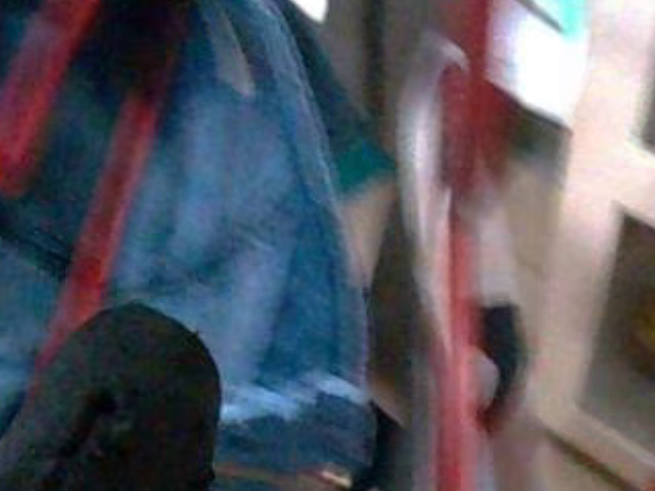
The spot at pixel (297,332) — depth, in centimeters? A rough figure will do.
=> Approximately 22 centimeters.
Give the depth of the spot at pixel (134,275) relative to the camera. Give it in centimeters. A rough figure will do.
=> Approximately 26 centimeters.
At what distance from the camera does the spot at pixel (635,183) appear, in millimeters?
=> Approximately 744 millimeters.
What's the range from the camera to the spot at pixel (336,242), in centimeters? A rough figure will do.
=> Approximately 21 centimeters.
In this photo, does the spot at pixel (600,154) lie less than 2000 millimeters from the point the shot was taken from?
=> Yes.
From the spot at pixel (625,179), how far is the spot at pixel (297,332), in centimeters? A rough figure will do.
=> Approximately 61 centimeters.
